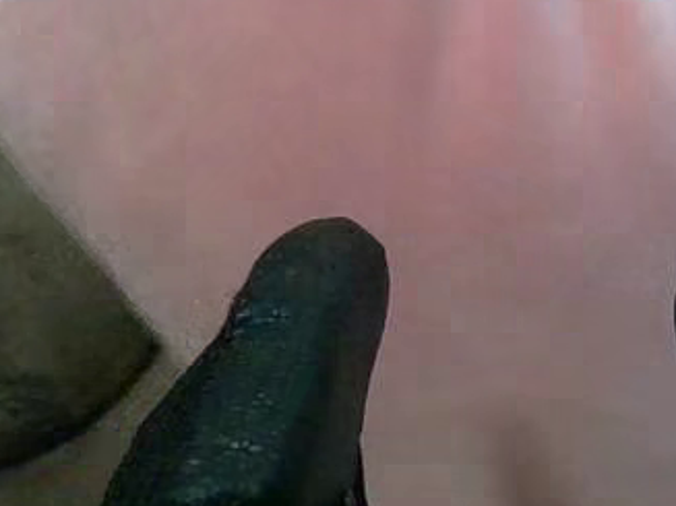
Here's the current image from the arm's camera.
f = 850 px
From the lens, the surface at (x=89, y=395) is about 64 cm away.
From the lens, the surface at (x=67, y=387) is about 62 cm away.
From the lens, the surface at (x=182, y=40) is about 22 cm away.
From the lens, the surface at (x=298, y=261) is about 8 cm away.
